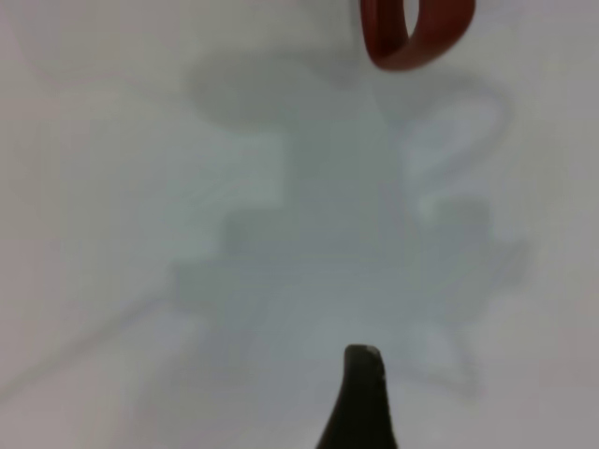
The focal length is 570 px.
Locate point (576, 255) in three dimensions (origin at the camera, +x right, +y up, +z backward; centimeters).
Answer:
(13.7, -1.3, -27.9)

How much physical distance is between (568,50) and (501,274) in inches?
4.13

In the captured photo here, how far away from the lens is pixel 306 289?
0.839 ft

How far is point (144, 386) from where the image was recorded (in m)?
0.251

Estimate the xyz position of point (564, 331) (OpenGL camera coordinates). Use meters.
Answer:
(0.135, -0.051, -0.287)

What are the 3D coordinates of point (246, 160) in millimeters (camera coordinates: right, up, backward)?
(-20, 29, -237)

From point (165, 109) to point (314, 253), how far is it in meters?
0.088

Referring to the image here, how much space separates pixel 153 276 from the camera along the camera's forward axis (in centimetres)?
24.1

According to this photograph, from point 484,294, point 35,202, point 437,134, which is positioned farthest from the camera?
point 484,294

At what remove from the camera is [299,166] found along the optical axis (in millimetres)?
242

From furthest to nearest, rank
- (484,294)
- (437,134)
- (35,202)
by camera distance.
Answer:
(484,294), (437,134), (35,202)

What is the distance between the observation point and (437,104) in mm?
248

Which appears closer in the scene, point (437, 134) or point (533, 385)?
point (437, 134)

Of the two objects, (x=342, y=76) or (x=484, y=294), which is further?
(x=484, y=294)

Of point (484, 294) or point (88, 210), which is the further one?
point (484, 294)

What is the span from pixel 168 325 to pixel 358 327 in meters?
0.087

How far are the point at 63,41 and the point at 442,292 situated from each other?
193mm

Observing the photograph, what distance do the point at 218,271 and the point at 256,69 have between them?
0.086 m

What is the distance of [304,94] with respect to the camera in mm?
236

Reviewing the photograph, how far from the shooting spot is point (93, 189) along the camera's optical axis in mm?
228

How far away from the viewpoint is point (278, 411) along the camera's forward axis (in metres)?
0.267

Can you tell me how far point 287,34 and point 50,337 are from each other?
0.519ft

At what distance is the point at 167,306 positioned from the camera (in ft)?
0.803
